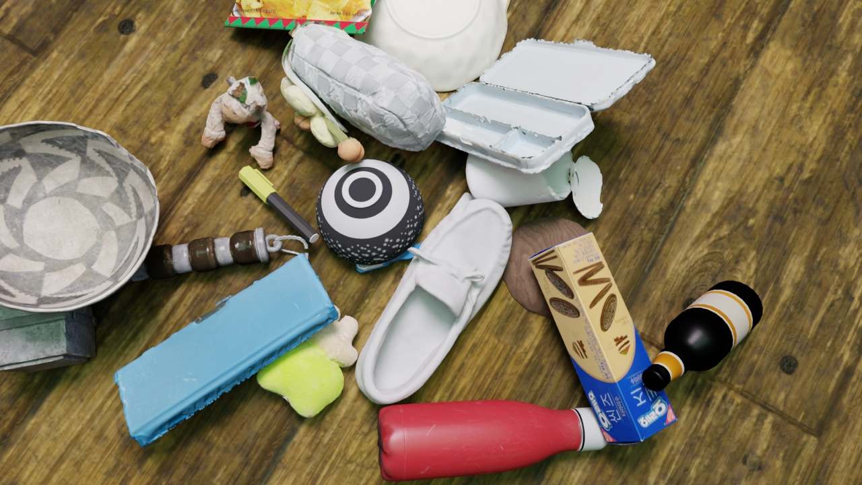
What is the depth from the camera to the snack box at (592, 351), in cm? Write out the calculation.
Opposite edges: (558, 243), (645, 440)
Physical size parallel to the image plane ≈ 21.8 cm
Apparent size = √((645 − 558)² + (440 − 243)²) = 215 px
Focal length ≈ 620 px
Depth = focal length × physical size / apparent size = 620 × 21.8 / 215 = 62.9 cm
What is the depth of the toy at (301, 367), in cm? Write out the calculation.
Opposite edges: (261, 387), (358, 322)
Physical size parallel to the image plane ≈ 12.4 cm
Apparent size = √((358 − 261)² + (387 − 322)²) = 117 px
Depth = focal length × physical size / apparent size = 620 × 12.4 / 117 = 65.7 cm
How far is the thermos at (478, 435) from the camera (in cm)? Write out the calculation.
Opposite edges: (378, 445), (602, 434)
Physical size parallel to the image plane ≈ 23.0 cm
Apparent size = √((602 − 378)² + (445 − 434)²) = 224 px
Depth = focal length × physical size / apparent size = 620 × 23.0 / 224 = 63.7 cm
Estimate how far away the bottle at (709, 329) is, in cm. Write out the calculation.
Opposite edges: (749, 287), (647, 388)
Physical size parallel to the image plane ≈ 14.6 cm
Apparent size = √((749 − 647)² + (388 − 287)²) = 144 px
Depth = focal length × physical size / apparent size = 620 × 14.6 / 144 = 62.9 cm
